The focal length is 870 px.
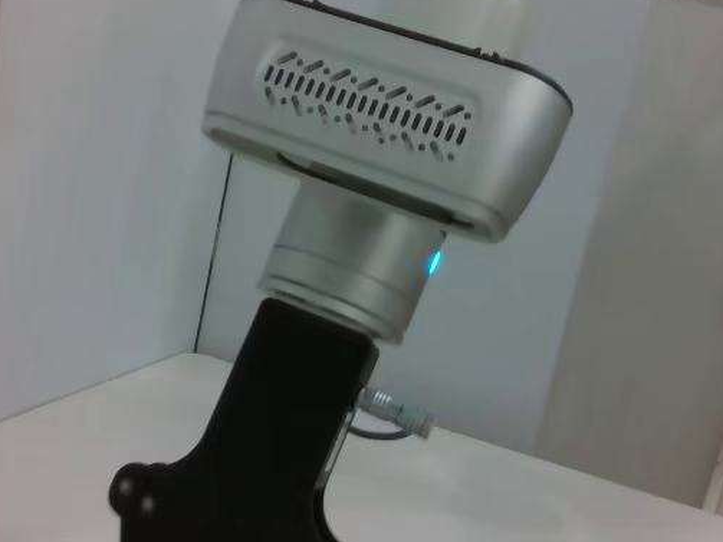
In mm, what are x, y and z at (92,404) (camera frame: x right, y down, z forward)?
(-233, 116, 755)

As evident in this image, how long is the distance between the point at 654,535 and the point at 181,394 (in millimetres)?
436

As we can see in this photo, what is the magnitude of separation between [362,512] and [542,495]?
0.656ft

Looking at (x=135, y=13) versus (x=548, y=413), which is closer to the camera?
(x=135, y=13)

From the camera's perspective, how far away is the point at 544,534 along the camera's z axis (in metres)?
0.705

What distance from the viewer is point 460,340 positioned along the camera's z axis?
92.3cm

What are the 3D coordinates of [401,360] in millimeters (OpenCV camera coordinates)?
(43, 95, 933)

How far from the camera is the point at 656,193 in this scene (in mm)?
1590

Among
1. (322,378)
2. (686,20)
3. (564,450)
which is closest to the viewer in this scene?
(322,378)

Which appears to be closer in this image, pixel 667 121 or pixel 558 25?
pixel 558 25

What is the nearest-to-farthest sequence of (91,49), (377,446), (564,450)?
(91,49)
(377,446)
(564,450)

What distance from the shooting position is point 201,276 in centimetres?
95.2

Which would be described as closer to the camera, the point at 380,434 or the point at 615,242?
the point at 380,434

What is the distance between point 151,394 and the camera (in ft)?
2.659

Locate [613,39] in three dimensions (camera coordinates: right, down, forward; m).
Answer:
(0.244, -0.225, 0.868)

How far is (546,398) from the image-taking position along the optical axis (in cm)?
93.1

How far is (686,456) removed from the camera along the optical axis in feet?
5.707

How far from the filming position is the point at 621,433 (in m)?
1.547

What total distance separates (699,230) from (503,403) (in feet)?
2.733

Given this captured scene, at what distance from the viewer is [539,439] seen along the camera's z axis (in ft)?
3.109

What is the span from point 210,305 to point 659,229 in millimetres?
941

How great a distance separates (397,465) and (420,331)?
0.185 meters

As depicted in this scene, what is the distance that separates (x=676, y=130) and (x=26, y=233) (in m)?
1.247
